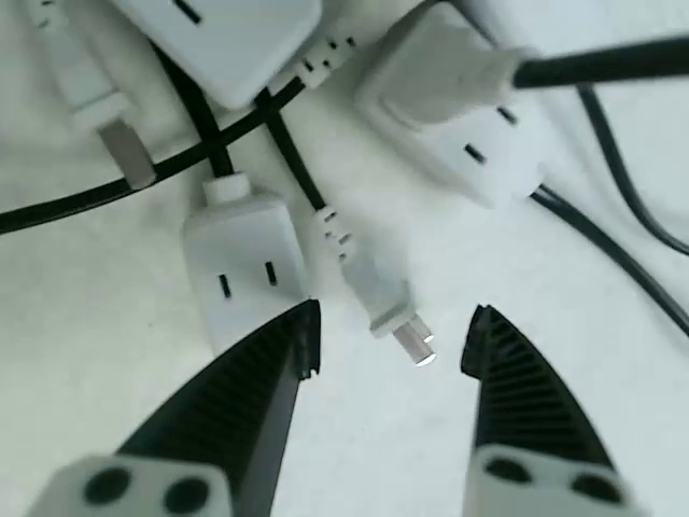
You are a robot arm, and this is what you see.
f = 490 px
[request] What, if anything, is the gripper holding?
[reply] Nothing.
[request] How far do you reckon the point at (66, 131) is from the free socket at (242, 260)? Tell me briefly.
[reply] Looks like 5.7 cm.
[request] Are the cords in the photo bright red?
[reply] No, they're black.
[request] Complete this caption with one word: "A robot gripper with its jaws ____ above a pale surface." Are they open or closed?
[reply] Open
